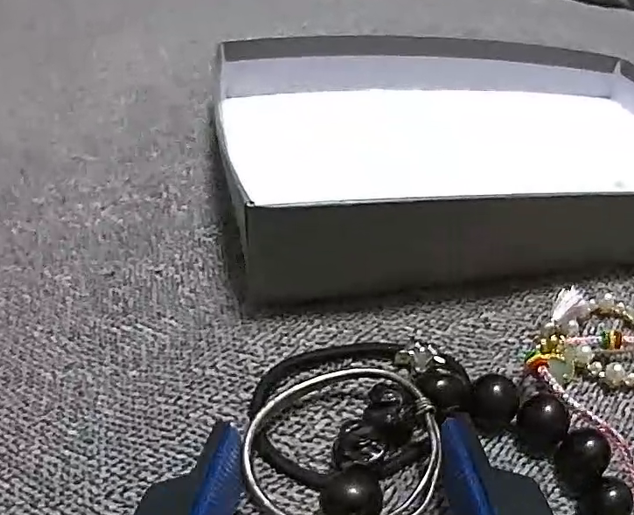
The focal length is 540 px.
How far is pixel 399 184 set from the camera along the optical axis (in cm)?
23.7

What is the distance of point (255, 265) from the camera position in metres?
0.156

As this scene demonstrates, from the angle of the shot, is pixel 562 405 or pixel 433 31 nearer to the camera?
pixel 562 405

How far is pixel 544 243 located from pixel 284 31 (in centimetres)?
33.2

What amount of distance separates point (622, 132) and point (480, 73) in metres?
0.103

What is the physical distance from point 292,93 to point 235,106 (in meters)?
0.037

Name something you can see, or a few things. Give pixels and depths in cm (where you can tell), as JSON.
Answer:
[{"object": "silver bangle", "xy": [344, 467]}, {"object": "dark bead bracelet", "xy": [546, 423]}, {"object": "pearl bracelet", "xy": [602, 358]}, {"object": "open grey box", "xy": [519, 240], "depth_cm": 16.7}]

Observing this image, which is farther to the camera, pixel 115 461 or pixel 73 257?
pixel 73 257

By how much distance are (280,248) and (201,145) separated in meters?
0.135

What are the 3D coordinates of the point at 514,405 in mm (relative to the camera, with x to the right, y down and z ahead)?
(52, 39, 132)

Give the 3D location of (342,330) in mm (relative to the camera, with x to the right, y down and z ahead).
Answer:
(8, 22, 161)

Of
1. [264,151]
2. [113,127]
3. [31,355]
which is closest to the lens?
[31,355]

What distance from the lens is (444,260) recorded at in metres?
0.166

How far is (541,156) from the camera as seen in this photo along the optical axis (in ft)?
0.881

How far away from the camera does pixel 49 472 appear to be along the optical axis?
11.7cm

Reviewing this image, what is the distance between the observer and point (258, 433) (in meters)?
0.130

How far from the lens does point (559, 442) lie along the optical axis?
0.127 meters

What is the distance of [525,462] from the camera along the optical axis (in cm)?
12.7
